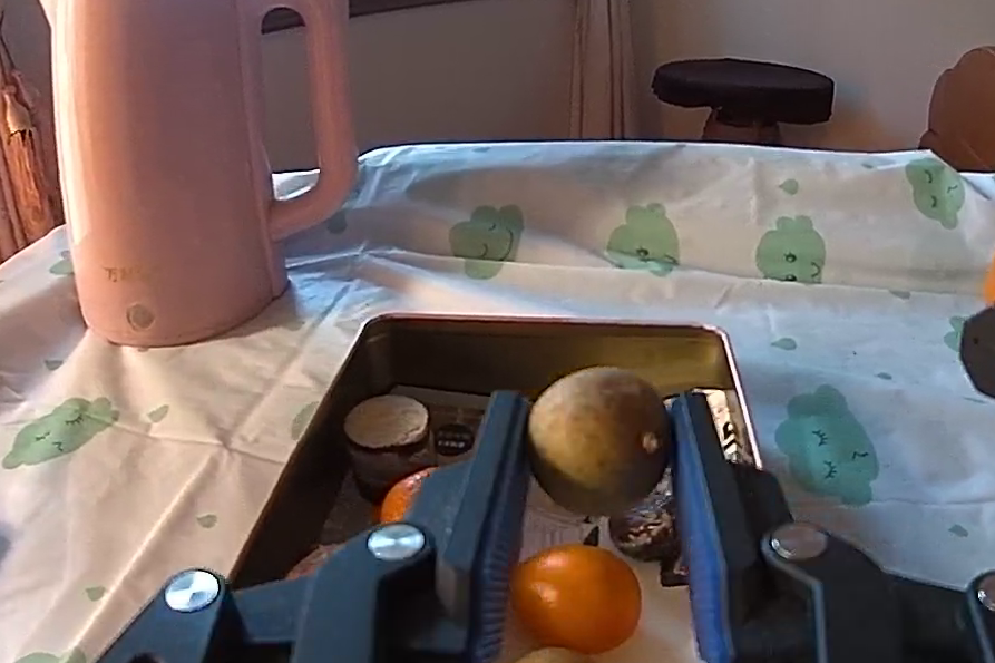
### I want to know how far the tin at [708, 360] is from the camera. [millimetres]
277 mm.

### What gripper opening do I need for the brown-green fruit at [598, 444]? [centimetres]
Just about 2.2 cm.

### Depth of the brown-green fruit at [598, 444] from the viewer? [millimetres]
Close to 102 mm.

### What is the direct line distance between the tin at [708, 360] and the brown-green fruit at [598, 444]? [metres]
Around 0.181 m.

